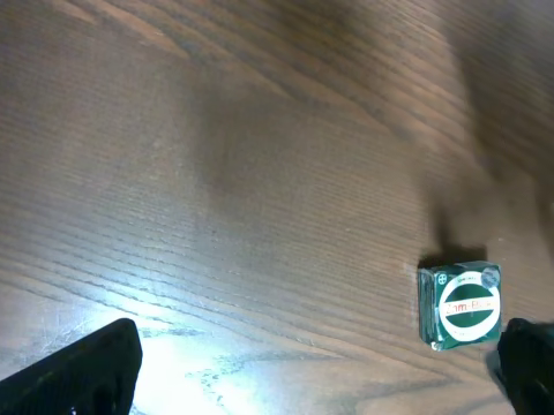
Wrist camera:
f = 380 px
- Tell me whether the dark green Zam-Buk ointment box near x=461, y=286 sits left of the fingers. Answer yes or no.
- No
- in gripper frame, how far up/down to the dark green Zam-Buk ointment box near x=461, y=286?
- Down by 4.3in
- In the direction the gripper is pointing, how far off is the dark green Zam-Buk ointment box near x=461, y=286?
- 6.4in
